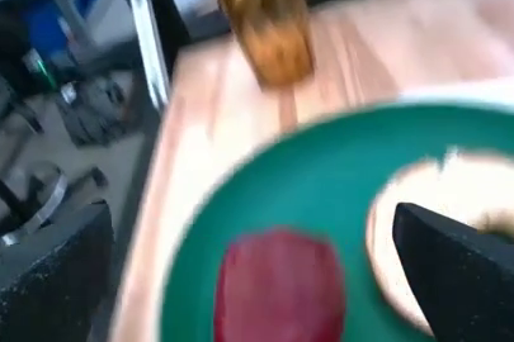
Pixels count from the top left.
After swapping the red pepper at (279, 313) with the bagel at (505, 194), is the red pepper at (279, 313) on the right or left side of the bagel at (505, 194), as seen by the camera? right
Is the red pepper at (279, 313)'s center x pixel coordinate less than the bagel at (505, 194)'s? yes
